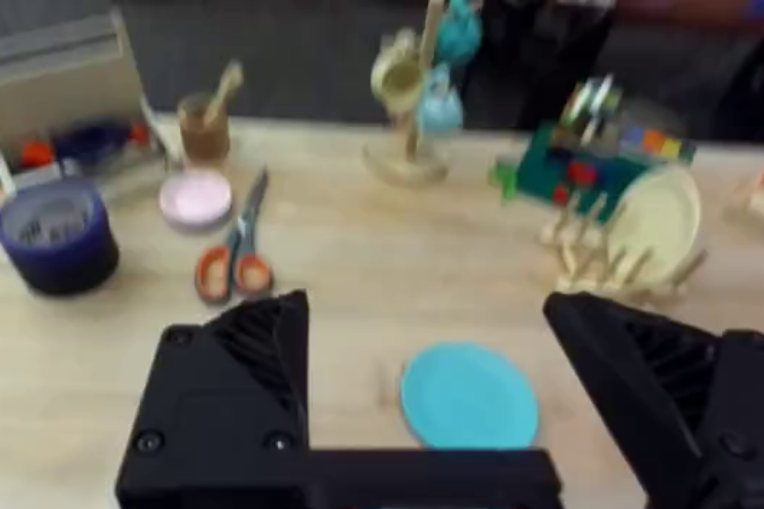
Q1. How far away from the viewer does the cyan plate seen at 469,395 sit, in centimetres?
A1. Estimated at 45.3 centimetres.

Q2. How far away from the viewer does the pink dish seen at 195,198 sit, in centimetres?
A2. Estimated at 59.8 centimetres.

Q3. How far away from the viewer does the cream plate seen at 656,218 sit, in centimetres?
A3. Estimated at 49.9 centimetres.

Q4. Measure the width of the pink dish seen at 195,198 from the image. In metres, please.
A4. 0.082 metres or so.

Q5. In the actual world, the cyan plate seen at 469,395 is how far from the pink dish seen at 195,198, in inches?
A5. It's about 14.1 inches.

